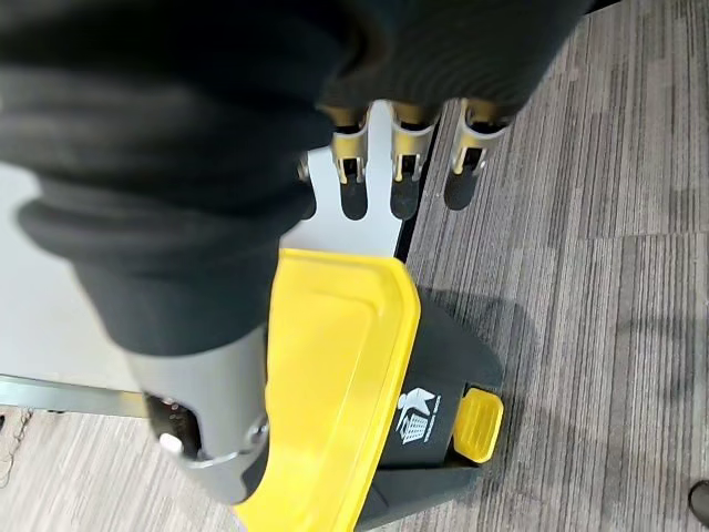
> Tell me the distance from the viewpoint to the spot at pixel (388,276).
350 millimeters.
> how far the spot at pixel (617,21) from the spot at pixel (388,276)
789 millimeters.
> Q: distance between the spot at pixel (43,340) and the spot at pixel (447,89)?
476 millimeters.
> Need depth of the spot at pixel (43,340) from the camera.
382 millimeters.
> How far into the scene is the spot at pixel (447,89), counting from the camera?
79 millimeters.
